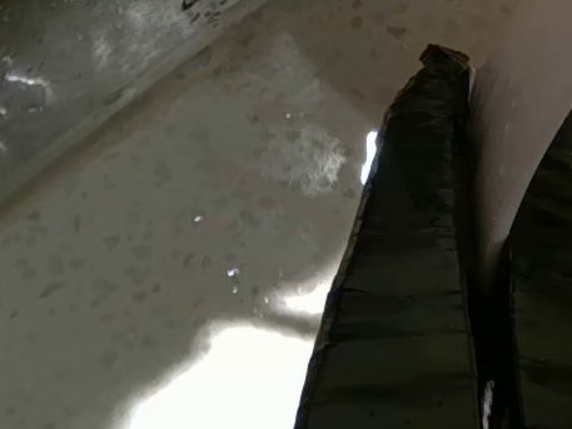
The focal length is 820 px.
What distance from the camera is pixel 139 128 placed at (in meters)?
0.163

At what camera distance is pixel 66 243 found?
0.171 m

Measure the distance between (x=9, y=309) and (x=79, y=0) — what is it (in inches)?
7.71

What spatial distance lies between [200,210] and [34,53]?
206mm

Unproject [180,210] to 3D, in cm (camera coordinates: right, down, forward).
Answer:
(-2.1, -0.1, 17.4)

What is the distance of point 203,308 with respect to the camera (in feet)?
0.610

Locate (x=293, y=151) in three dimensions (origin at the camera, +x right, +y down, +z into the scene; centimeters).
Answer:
(0.2, -1.3, 17.2)

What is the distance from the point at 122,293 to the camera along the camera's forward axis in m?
0.179

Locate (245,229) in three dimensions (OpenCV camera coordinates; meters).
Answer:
(-0.008, 0.003, 0.179)

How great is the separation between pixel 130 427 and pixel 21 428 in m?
0.023

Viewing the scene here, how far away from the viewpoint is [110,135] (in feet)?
0.535

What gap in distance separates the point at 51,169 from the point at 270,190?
4.4cm

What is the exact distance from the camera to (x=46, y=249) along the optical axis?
0.558ft

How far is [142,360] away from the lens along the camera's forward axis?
18.9 centimetres

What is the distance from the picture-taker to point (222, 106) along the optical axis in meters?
0.164

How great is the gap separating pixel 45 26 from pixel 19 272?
0.200m

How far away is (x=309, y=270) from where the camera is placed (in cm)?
18.8
